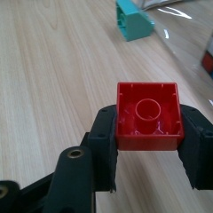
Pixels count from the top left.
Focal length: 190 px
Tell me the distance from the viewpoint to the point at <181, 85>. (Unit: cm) 16.9 centimeters
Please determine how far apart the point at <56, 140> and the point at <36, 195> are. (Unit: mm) 91 millimeters
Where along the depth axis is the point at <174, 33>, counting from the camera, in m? 0.209 meters
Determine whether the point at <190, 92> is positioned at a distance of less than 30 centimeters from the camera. yes
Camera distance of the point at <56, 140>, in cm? 15.4 centimeters
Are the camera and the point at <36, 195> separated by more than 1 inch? yes
